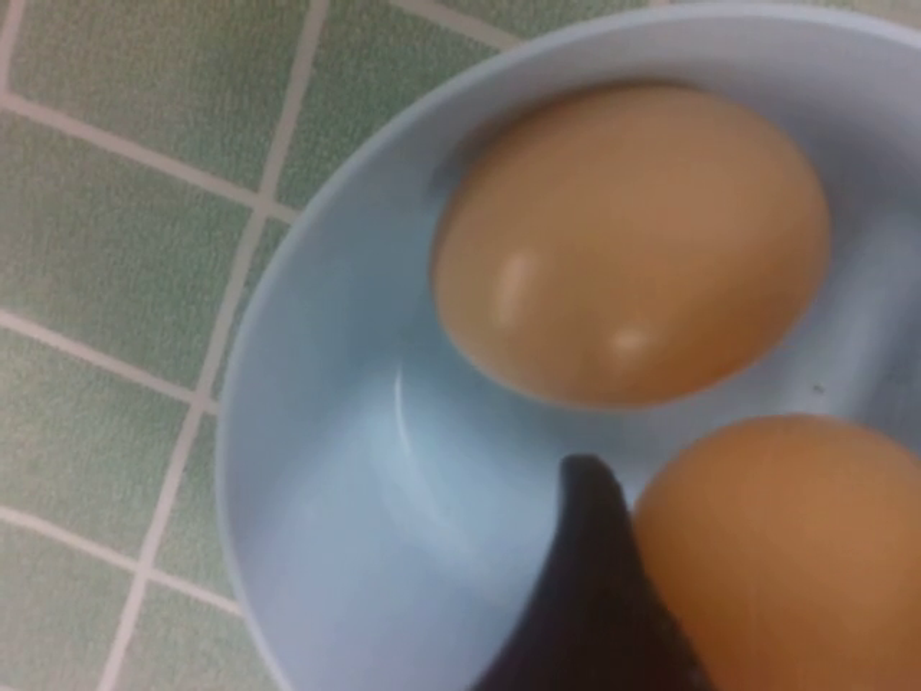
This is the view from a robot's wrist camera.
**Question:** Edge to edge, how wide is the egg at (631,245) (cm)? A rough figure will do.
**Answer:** I'd put it at 5 cm.

